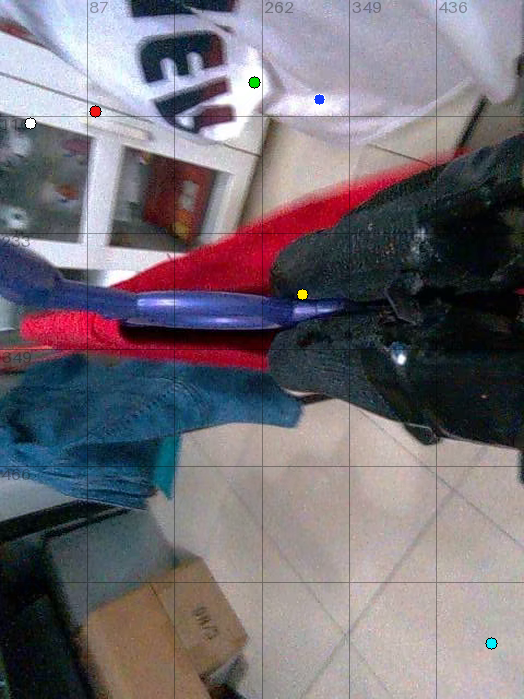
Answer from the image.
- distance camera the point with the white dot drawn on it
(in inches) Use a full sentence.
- The point with the white dot drawn on it sits 33.4 inches from the camera.
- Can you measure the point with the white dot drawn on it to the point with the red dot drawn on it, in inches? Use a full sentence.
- The estimated distance from the point with the red dot drawn on it to the point with the white dot drawn on it is 4.9 inches.
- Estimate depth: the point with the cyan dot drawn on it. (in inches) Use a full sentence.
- The estimated depth of the point with the cyan dot drawn on it from the camera is 33.4 inches.
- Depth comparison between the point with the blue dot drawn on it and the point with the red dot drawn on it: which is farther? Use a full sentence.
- Of the point with the blue dot drawn on it and the point with the red dot drawn on it, the one with the larger depth is the point with the red dot drawn on it.
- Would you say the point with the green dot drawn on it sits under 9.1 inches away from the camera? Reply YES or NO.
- NO
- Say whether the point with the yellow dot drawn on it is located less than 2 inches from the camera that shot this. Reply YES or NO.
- NO
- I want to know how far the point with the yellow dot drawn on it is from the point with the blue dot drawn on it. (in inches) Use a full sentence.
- The distance separating the point with the yellow dot drawn on it and the point with the blue dot drawn on it is roughly 21.5 inches.
